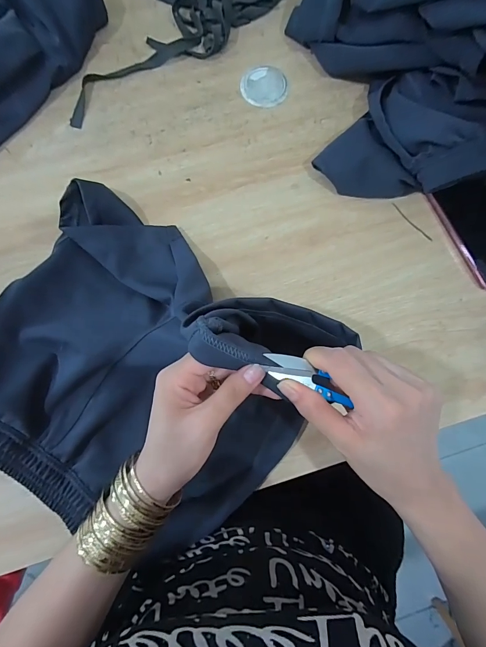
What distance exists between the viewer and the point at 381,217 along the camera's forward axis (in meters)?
0.422

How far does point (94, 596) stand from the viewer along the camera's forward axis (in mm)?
241

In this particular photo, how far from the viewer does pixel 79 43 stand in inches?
17.28

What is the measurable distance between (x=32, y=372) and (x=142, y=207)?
0.234m

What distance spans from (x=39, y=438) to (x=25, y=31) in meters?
0.498

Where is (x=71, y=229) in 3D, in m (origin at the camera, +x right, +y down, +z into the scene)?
(-0.205, -0.112, 0.390)

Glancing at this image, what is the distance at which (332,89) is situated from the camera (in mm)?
455

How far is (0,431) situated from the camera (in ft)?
1.104

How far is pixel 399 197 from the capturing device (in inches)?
16.69

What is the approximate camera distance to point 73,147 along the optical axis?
440 millimetres

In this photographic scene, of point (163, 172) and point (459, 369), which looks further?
point (163, 172)

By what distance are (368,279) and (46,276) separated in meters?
0.388

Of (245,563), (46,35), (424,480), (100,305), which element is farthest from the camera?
(46,35)

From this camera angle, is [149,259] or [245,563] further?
[149,259]

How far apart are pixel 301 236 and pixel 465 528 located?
1.072 ft

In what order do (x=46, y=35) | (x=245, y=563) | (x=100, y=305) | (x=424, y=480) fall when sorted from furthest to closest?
(x=46, y=35), (x=100, y=305), (x=245, y=563), (x=424, y=480)

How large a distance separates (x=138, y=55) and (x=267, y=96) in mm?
194

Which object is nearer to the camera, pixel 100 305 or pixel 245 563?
pixel 245 563

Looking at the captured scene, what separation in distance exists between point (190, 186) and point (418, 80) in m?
0.309

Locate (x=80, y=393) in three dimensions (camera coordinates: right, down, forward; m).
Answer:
(-0.179, 0.077, 0.359)

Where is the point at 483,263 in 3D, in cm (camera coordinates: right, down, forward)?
(33.7, -8.3, 45.6)

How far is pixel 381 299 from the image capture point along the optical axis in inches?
15.76

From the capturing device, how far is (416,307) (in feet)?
1.317
